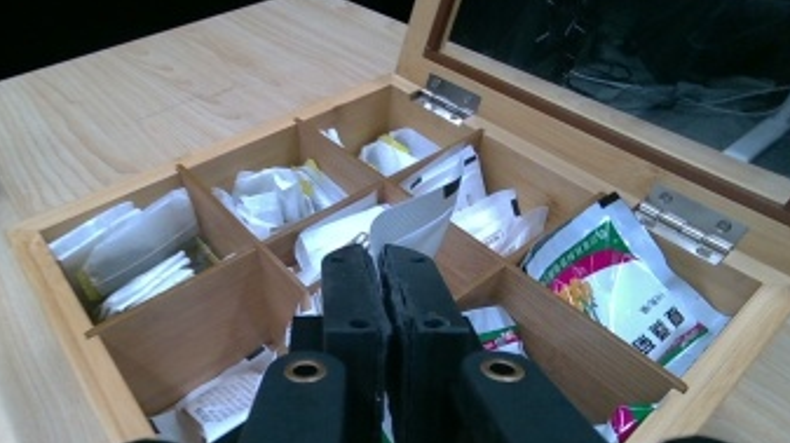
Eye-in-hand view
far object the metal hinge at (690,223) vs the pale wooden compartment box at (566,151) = pale wooden compartment box
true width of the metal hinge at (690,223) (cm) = 1.9
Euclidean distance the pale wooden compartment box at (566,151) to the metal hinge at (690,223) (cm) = 6.3
